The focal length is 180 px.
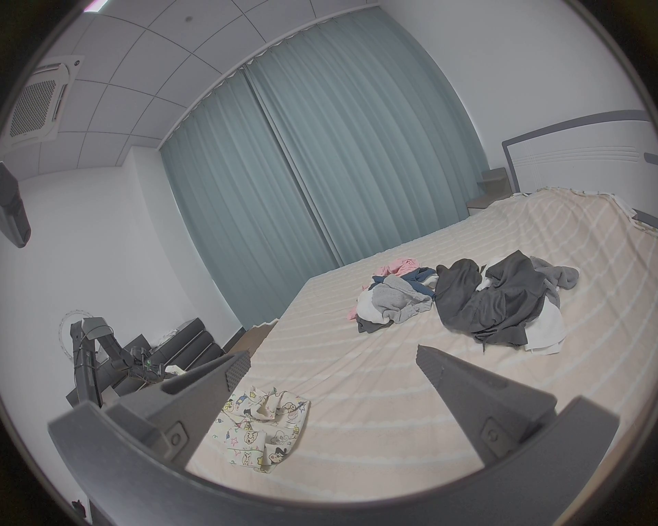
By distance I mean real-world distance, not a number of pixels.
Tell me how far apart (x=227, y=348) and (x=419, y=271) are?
7.600 feet

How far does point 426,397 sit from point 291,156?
5.929 ft

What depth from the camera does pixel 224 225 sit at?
183.5 centimetres

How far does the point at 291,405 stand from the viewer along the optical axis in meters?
0.393

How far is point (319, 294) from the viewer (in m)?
1.154

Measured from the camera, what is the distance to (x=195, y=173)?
1.671 metres

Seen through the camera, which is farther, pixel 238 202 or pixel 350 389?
pixel 238 202

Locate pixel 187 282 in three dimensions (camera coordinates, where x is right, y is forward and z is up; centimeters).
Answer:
(-166.0, 175.3, -23.2)

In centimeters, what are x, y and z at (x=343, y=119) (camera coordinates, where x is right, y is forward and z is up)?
(13.7, 130.9, 127.5)

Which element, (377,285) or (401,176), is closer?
(377,285)

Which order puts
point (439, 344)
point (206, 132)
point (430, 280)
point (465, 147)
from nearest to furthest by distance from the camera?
point (439, 344) → point (430, 280) → point (465, 147) → point (206, 132)

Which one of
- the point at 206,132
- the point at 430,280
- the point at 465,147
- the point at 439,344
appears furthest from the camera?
the point at 206,132

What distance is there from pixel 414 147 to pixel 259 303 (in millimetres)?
2366

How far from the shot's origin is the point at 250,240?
1.851 m

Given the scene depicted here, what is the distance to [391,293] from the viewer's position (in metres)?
0.586

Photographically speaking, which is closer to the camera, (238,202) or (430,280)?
(430,280)

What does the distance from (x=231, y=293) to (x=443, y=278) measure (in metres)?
2.298

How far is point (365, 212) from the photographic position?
154.6 centimetres

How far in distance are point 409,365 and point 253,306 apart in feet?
6.968

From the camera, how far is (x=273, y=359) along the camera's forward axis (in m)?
0.674

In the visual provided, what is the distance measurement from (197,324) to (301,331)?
1.679 metres

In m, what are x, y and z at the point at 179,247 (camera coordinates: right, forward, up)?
(-1.797, 1.752, 0.184)

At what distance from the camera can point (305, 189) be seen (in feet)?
5.073
